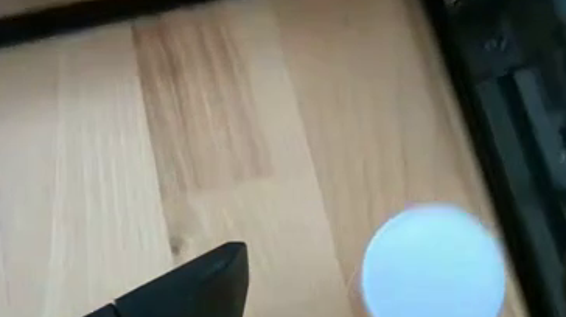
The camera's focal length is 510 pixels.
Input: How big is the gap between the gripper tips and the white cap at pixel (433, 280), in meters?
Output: 0.024 m
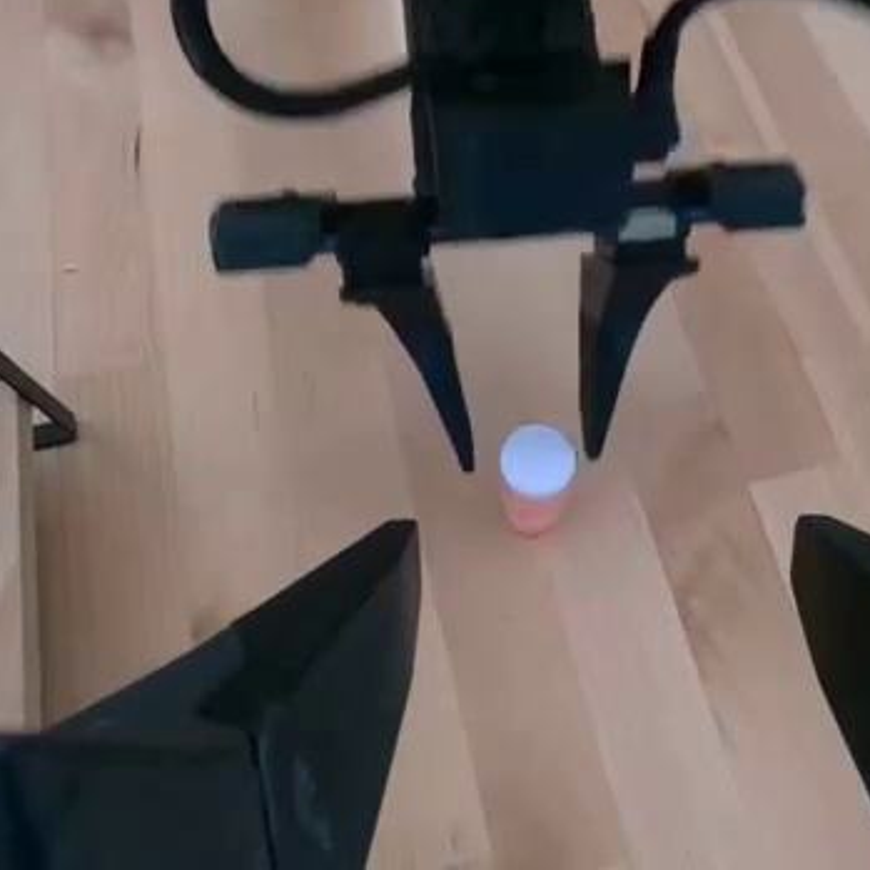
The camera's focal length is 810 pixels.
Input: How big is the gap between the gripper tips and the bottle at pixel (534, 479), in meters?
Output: 0.173 m
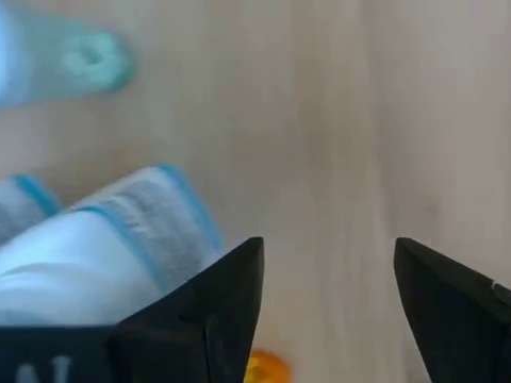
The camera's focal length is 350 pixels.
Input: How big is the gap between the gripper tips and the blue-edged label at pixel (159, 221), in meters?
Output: 0.055 m
